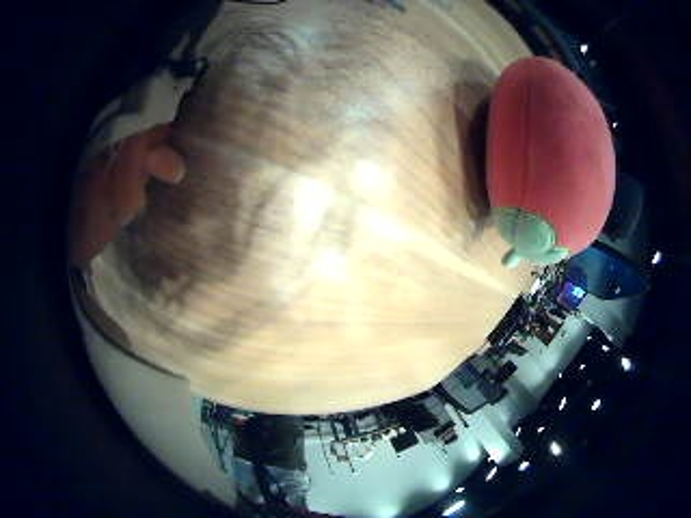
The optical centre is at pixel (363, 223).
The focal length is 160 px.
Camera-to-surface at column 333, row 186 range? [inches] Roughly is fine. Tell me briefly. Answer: Roughly 3 inches.
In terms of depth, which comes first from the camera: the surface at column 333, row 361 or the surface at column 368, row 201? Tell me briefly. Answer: The surface at column 368, row 201 is closer.
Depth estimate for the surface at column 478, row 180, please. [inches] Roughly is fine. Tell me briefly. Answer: Estimated at 4 inches.
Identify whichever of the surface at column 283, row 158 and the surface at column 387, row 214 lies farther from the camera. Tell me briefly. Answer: It's the surface at column 387, row 214.
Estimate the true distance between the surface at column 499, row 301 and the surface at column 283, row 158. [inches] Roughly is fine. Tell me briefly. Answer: Best guess: 12 inches.
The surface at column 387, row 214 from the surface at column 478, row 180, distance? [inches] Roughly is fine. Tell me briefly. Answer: The distance is about 3 inches.
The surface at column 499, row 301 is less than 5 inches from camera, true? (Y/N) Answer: N.
